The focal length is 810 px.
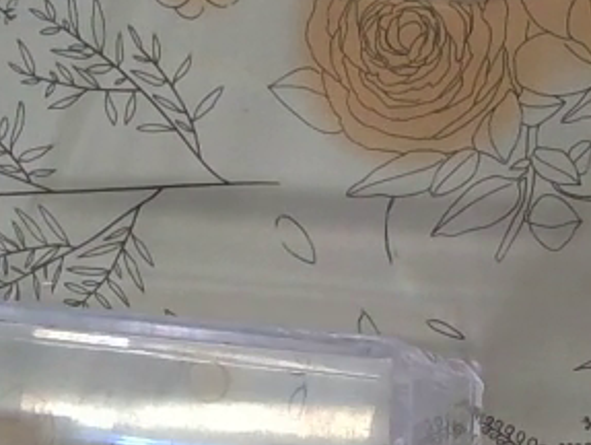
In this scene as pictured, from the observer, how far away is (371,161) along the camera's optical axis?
0.147 m

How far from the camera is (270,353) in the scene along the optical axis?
6.24 inches

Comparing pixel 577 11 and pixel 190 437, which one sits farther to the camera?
pixel 190 437

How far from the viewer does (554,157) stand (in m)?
0.137

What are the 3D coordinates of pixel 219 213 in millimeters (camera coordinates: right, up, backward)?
(-14, 2, -158)

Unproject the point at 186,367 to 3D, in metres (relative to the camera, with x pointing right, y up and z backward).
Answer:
(-0.021, -0.029, -0.165)

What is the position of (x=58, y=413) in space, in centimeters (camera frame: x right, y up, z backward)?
(-4.9, -4.0, -17.6)

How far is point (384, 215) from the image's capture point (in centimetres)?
14.8

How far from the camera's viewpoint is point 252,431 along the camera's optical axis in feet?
0.529

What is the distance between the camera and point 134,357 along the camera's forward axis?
16.8 centimetres

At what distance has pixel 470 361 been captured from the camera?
5.72 inches

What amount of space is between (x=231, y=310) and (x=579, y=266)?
0.218ft

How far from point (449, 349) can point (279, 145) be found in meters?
0.050

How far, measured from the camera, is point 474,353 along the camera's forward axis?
145 millimetres

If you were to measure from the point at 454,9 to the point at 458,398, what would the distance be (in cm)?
7.1

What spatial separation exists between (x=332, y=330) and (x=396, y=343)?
0.041 ft

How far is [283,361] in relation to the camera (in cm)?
15.8

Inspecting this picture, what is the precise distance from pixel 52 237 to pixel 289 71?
0.061 m

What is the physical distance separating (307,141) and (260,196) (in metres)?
0.014

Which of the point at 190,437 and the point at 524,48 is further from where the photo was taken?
the point at 190,437
